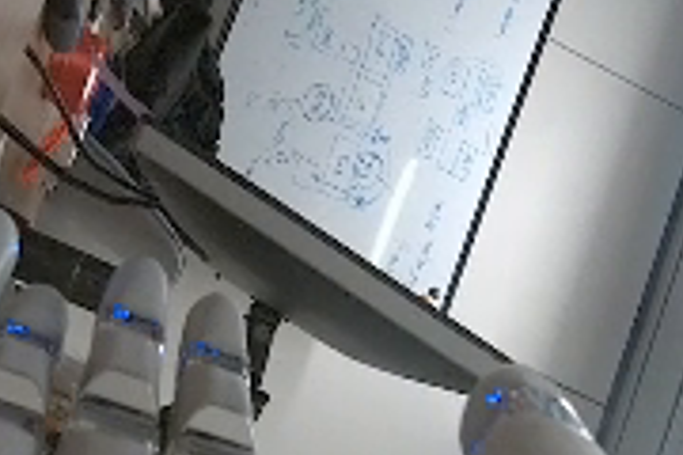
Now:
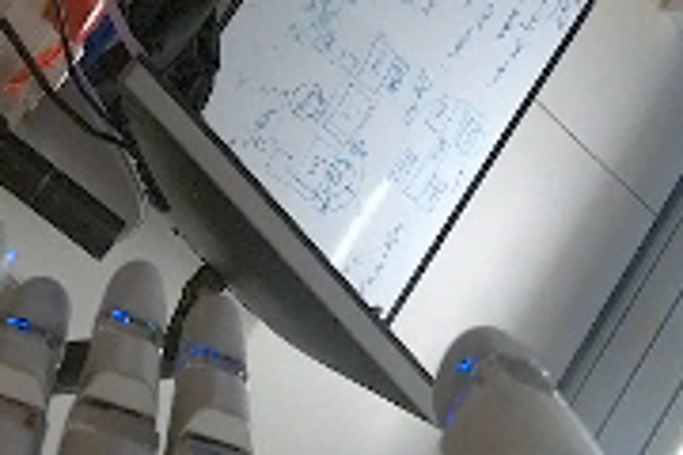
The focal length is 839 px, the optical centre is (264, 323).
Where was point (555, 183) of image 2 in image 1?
[588, 115]
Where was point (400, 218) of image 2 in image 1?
[438, 194]
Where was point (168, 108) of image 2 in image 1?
[184, 159]
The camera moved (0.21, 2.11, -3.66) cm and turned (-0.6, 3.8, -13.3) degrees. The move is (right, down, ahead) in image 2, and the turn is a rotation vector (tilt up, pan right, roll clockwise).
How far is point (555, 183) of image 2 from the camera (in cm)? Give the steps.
Same point in image 1: (588, 115)
Lens distortion: small, but non-square pixels can throw off triangulation
Estimated depth ≈ 261.0 cm
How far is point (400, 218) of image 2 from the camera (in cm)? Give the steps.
Same point in image 1: (438, 194)
Lens distortion: small, but non-square pixels can throw off triangulation
Estimated depth ≈ 218.4 cm
